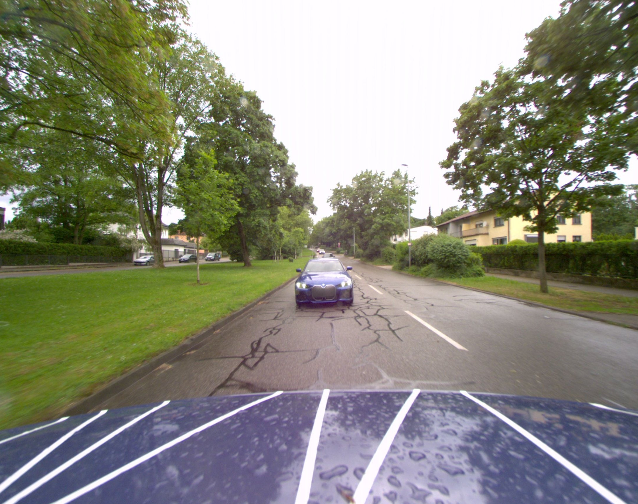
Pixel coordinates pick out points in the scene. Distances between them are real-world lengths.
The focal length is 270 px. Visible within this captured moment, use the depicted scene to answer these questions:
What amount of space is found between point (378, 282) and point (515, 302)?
23.0 ft

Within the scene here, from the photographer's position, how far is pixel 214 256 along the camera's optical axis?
5942 cm

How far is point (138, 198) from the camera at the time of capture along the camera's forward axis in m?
25.4

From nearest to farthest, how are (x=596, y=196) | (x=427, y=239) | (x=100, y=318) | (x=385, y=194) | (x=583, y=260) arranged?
(x=100, y=318)
(x=596, y=196)
(x=583, y=260)
(x=427, y=239)
(x=385, y=194)

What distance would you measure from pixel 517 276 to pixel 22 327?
20.0 meters

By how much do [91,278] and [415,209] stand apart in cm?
3682

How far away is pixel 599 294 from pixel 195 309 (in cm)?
1398

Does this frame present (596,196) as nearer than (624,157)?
No

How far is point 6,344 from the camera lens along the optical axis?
183 inches

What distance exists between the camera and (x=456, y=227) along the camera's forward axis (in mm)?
45154

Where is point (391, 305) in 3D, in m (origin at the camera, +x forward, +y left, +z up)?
(8.28, -2.31, -1.68)

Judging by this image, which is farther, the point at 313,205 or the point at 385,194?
the point at 385,194

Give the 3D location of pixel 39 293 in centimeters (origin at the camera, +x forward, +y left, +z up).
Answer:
(982, 989, -148)

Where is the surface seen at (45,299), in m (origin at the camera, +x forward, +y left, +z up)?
(8.66, 8.55, -1.49)

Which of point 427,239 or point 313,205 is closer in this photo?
point 427,239

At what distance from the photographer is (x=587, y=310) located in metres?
7.30

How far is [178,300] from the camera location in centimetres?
893

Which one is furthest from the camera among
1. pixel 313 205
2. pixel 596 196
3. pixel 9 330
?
pixel 313 205

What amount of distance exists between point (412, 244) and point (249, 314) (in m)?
16.2

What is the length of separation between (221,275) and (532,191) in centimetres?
1712

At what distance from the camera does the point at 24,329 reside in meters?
5.53

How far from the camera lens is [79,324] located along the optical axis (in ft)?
19.6

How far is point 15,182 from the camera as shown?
9149 millimetres
